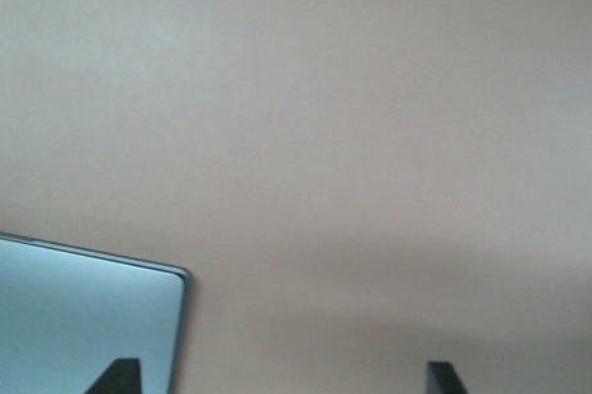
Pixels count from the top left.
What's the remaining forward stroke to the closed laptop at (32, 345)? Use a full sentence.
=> Counting only the direction the gripper points, the closed laptop at (32, 345) is ahead of the jaw tips by 22.7 cm.
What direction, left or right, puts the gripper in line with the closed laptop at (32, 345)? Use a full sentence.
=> Aligning the TCP with the closed laptop at (32, 345) requires a shift to the left.
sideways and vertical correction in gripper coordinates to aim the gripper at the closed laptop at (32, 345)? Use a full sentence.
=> To line the gripper up with the closed laptop at (32, 345) in its own frame, it should move 21.8 cm to the left and 9.0 cm down.
